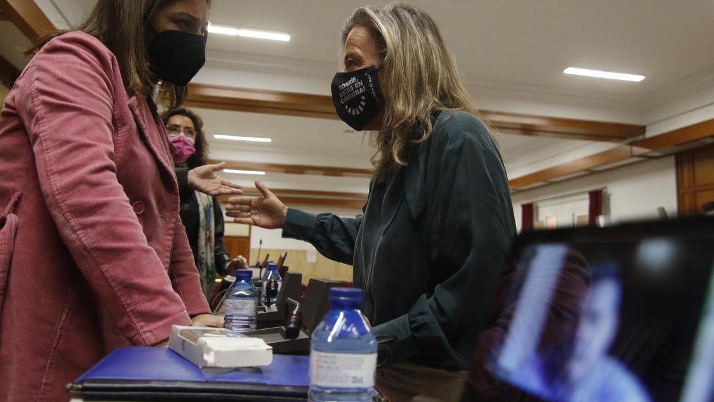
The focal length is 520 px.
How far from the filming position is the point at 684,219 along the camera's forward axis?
348 millimetres

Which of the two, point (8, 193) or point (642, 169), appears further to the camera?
point (642, 169)

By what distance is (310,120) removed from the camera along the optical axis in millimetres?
7794

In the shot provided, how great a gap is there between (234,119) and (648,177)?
6188 mm

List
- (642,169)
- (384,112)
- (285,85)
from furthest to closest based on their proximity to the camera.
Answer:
(642,169), (285,85), (384,112)

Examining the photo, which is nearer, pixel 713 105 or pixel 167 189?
pixel 167 189

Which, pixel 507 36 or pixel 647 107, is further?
pixel 647 107

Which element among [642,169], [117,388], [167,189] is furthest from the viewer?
[642,169]

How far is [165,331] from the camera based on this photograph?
77 centimetres

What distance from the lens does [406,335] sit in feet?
3.09

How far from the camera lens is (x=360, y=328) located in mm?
607

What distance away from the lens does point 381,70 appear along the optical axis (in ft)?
4.53

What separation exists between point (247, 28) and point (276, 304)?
12.3ft

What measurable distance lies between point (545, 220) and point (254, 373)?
10.4m

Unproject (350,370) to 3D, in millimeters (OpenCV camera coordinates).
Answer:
(-7, 176, 542)

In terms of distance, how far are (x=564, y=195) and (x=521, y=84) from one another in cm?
414

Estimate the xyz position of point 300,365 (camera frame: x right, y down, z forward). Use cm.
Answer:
(-8, 22, 70)

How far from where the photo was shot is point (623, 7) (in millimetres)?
4333

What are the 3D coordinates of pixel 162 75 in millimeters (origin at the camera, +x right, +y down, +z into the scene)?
(-460, -296, 1234)

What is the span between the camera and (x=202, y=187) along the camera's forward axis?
1844mm

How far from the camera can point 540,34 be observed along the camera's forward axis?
483 centimetres

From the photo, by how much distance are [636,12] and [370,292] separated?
14.4 ft

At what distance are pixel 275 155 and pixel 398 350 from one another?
9.19 meters
